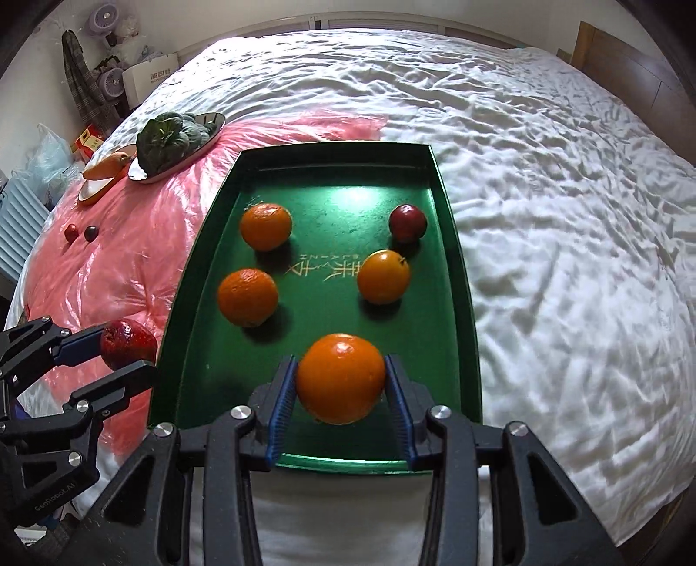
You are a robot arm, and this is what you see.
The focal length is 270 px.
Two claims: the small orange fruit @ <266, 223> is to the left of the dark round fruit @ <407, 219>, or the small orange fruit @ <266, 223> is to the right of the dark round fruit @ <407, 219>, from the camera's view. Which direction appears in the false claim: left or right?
right
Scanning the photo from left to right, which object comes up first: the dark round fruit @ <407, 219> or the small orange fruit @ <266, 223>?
the small orange fruit
